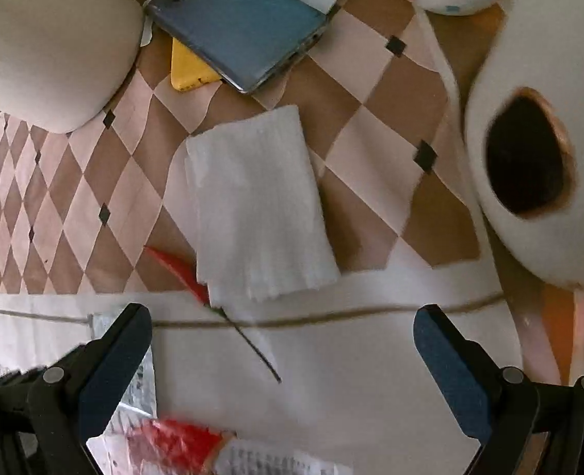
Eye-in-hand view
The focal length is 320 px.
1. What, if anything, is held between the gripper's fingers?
The gripper's fingers are open and hold nothing.
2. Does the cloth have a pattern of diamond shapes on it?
Yes, it does.
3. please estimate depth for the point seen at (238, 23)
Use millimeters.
178
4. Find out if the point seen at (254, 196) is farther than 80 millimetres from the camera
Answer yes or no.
Yes.
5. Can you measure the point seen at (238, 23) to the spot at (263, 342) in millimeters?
206
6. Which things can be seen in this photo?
A patterned cloth, a pale flat square, a thin red and dark item, a dark bluish object, something yellow, some white objects, some shiny wrapper-like items and two dark gripper fingers.
